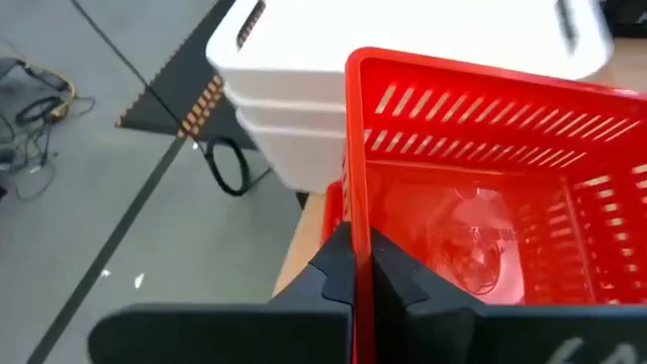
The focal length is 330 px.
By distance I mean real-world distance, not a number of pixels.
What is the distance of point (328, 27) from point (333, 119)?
119 millimetres

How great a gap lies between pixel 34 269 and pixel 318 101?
195.5 centimetres

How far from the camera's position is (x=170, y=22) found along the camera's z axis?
2652 mm

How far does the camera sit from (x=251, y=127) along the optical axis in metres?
0.22

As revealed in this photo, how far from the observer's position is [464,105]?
151mm

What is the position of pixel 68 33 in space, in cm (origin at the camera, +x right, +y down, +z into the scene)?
(-220.8, -129.4, 276.7)

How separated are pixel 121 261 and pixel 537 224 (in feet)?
5.51

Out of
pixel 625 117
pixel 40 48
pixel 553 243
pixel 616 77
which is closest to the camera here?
pixel 625 117

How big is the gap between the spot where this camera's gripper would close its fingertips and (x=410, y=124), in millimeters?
79

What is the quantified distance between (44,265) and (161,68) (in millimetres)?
1451

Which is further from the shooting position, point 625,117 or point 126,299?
point 126,299

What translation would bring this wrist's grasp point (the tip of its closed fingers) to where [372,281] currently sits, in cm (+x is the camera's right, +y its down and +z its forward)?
(0.2, 0.6, -2.6)

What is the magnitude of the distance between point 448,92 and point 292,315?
0.13 metres

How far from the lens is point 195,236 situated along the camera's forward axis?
4.865 ft

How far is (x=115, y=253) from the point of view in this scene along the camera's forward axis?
1494mm

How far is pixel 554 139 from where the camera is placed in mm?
176

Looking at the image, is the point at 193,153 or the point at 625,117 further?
the point at 193,153

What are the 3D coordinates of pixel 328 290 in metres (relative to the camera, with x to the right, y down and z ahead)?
(0.000, 0.021, 0.064)

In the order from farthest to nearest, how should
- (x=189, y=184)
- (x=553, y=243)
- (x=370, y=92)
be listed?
(x=189, y=184), (x=553, y=243), (x=370, y=92)

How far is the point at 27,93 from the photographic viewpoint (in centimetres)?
234.6

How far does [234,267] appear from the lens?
1.37 meters

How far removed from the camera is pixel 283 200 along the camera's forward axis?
1520 mm

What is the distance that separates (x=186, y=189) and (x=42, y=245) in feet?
2.42

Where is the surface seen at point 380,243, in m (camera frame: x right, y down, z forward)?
(0.015, 0.016, 0.090)

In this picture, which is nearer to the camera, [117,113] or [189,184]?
[189,184]

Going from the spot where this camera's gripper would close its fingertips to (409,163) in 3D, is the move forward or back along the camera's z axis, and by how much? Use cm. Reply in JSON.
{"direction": "forward", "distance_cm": 8.3}

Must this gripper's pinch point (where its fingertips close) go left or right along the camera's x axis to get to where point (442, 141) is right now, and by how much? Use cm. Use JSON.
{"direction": "right", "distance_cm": 5.3}
